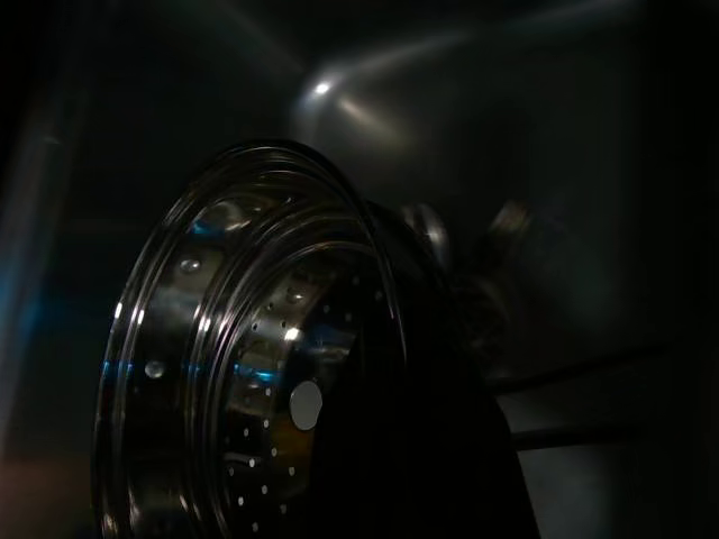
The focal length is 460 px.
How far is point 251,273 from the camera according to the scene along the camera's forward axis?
184 millimetres

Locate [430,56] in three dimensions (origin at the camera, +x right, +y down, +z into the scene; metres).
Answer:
(0.049, -0.149, 0.313)

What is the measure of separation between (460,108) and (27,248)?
27.4 centimetres

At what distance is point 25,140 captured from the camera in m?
0.24

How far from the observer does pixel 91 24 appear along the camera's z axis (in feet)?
0.83

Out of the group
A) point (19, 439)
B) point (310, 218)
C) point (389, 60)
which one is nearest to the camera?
point (310, 218)

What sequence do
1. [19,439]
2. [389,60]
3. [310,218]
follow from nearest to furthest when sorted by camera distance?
[310,218] < [19,439] < [389,60]

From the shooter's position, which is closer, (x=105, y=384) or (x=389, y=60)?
(x=105, y=384)

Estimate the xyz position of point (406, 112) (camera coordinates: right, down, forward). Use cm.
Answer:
(3.3, -11.3, 32.6)

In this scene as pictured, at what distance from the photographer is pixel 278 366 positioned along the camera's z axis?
0.19m

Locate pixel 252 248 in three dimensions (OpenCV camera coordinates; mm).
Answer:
(-44, -8, 181)

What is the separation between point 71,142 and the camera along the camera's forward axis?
25.6cm

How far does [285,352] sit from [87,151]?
7.21 inches

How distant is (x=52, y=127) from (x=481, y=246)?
0.26 metres

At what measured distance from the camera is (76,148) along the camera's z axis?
25.8cm

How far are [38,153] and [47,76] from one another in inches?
1.72

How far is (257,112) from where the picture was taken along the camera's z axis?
1.135 ft

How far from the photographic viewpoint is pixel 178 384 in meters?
0.19

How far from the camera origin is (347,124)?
35.1 centimetres

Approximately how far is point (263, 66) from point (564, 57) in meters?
0.21

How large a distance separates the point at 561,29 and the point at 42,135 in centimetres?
30.9

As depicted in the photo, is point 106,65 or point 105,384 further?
point 106,65

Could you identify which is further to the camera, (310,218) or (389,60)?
(389,60)
